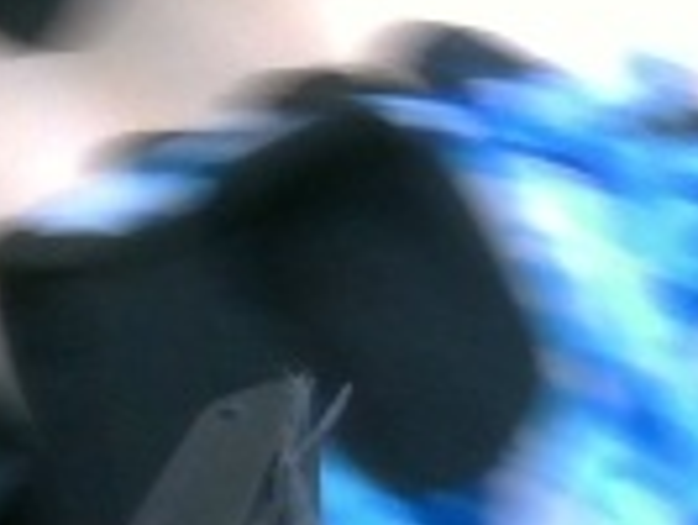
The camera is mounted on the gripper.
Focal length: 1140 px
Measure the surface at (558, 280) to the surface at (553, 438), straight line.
23 mm
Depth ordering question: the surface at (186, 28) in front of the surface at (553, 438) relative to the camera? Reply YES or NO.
NO
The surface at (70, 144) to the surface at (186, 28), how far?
33 mm
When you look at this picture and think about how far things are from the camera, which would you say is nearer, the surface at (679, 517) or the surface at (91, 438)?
the surface at (679, 517)
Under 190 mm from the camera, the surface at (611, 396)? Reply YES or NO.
YES
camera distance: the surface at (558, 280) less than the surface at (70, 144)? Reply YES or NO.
YES
